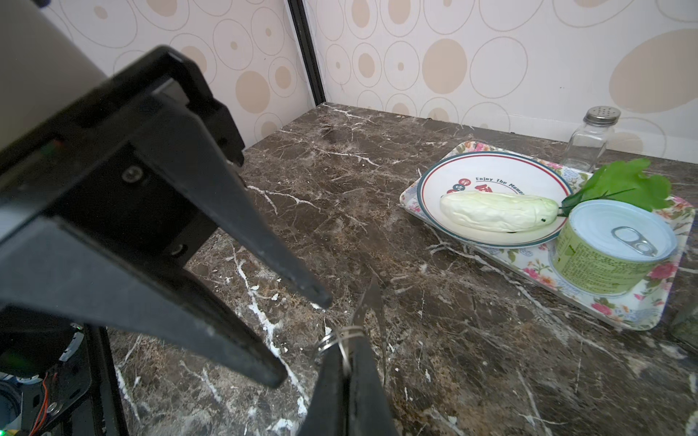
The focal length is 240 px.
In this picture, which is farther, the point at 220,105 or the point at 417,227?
the point at 417,227

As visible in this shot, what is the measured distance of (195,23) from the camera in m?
0.559

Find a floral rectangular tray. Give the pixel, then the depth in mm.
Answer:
[529,263], 296 mm

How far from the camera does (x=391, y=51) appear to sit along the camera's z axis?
609 millimetres

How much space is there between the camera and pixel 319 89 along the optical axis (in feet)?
2.721

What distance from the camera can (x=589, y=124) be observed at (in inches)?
13.18

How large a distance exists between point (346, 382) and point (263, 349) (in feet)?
0.100

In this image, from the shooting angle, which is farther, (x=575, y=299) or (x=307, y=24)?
(x=307, y=24)

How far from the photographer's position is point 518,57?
17.83 inches

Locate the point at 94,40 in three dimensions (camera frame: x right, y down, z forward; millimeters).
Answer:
(-478, -310, 458)

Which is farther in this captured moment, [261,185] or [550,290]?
[261,185]

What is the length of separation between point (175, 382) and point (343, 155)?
1.493ft

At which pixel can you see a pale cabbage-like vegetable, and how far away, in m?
[498, 211], 0.299 m

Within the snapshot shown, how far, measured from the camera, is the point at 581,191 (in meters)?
0.268

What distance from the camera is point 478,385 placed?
0.228 meters

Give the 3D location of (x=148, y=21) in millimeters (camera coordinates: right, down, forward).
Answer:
(-413, -375, 503)

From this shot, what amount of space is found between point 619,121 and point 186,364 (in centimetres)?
73.7

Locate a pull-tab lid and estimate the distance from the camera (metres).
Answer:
(604, 222), 0.244 metres

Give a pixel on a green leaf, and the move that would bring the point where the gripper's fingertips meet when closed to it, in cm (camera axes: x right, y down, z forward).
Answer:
(634,185), offset (28.2, -7.9, 14.5)

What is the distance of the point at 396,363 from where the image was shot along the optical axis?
254 millimetres

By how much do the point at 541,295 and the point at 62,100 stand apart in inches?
14.95
